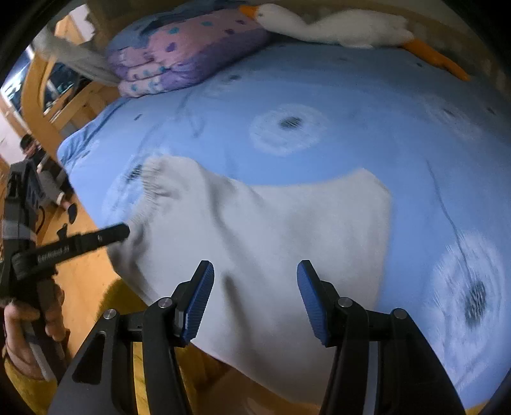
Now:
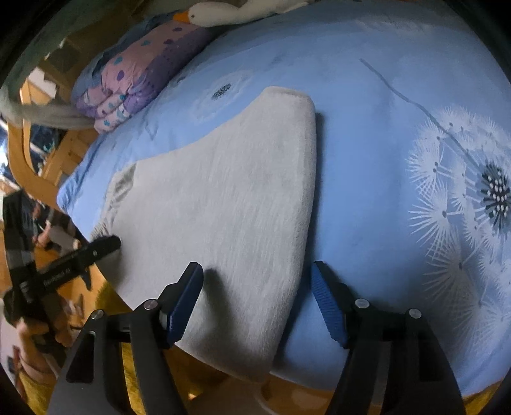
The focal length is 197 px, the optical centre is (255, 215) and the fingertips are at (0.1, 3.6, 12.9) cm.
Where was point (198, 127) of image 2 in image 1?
[263, 155]
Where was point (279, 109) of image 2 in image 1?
[374, 200]
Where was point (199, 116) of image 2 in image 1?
[263, 140]
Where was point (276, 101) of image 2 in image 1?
[371, 190]
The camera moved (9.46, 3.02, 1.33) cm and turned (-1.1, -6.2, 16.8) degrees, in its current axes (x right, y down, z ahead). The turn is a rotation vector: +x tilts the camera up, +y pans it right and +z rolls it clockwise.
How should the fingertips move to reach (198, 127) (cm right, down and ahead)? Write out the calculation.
Same point in image 1: (263, 155)
Lens distortion: too large to triangulate
Depth ≈ 23.9 cm
Right of the camera ≈ -7.7 cm
Down from the camera ≈ -11.8 cm
Offset = (right, down, depth) - fingertips = (-7.7, -11.8, 23.9) - (0.1, 3.6, 12.9) = (-7.8, -15.4, 11.0) cm
Between the fingers? no
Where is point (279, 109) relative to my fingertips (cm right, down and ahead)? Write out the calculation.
Same point in image 1: (374, 200)
Lens distortion: too large to triangulate
Depth ≈ 13.6 cm
Right of the camera ≈ 1.9 cm
Down from the camera ≈ -8.1 cm
Offset = (right, down, depth) - fingertips = (1.9, -8.1, 13.6) - (0.1, 3.6, 12.9) = (1.8, -11.7, 0.7) cm
Between the fingers? no
